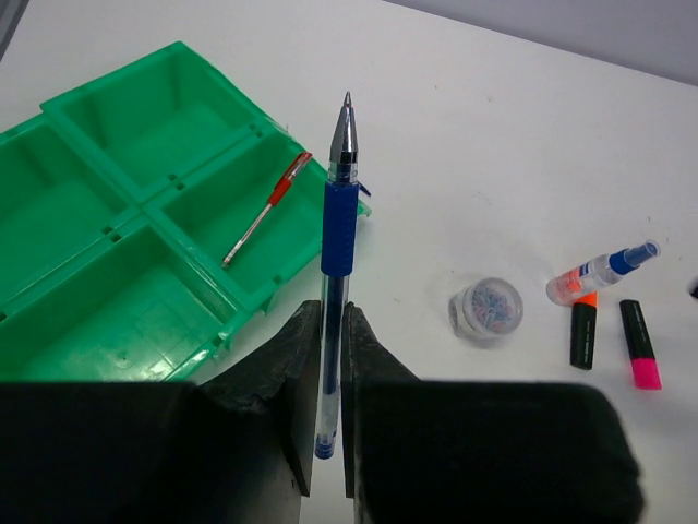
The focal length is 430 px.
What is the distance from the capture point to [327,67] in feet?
1.779

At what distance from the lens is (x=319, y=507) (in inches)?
14.04

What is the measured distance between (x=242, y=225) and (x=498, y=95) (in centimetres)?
41.6

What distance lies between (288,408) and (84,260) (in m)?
0.310

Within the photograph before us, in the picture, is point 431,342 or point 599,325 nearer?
point 431,342

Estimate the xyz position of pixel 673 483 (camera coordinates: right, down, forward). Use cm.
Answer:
(34.3, 22.9, 44.8)

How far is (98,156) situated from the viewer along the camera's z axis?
33.2 cm

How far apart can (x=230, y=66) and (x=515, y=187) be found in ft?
1.250

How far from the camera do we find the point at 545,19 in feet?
2.116

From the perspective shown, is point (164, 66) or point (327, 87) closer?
point (164, 66)

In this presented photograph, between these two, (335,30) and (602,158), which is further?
(602,158)

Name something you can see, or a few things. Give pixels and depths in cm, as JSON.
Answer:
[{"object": "green tray", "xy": [131, 214], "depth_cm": 32.8}, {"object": "thin blue pen", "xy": [337, 240], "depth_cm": 13.0}, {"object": "red pen", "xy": [266, 210], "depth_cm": 41.0}]

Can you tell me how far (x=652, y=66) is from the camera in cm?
71.9

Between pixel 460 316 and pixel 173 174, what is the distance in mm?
295

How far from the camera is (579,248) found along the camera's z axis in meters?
0.537

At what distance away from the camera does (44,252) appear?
0.372 metres

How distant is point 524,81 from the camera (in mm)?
630

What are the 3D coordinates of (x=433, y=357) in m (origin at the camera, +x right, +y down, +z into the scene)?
(0.086, 0.093, 0.434)
